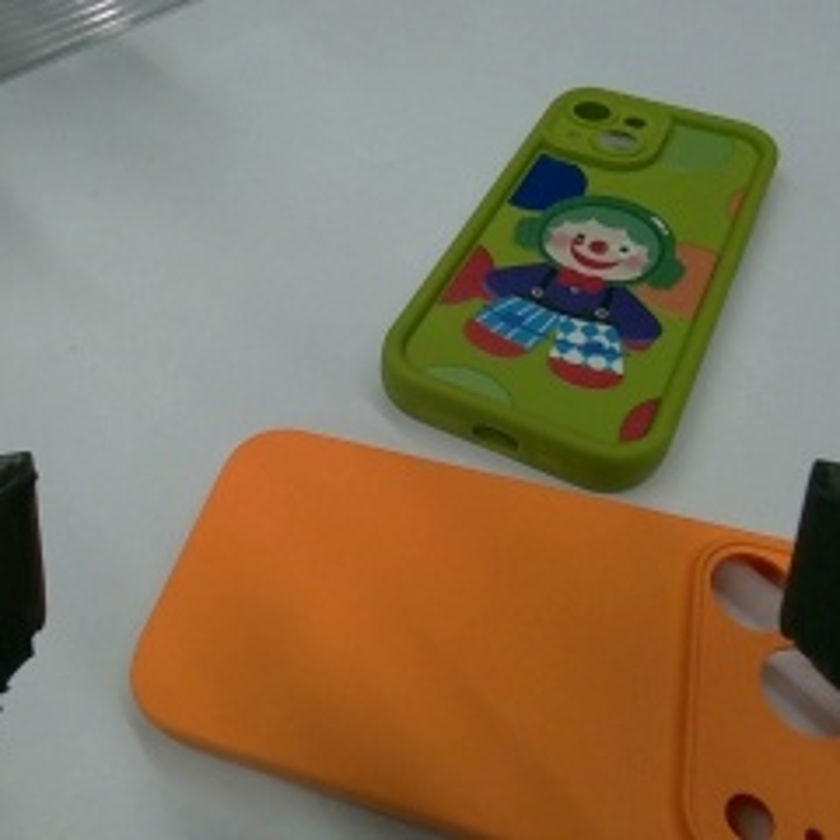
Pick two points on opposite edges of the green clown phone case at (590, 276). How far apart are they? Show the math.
Real size ≈ 7.4 cm
Endpoints: (463, 228), (711, 323)
Apparent size = √((711 - 463)² + (323 - 228)²) = 266 px
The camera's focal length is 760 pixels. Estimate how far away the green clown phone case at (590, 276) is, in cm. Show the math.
Distance from the camera = focal length × real size / apparent size = 760 × 7.4 / 266 = 21.1 cm
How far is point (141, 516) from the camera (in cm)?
19.0
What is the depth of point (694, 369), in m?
0.191
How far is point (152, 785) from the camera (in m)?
0.153
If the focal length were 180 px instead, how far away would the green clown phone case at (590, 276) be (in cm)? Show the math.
Distance from the camera = focal length × real size / apparent size = 180 × 7.4 / 266 = 5.0 cm
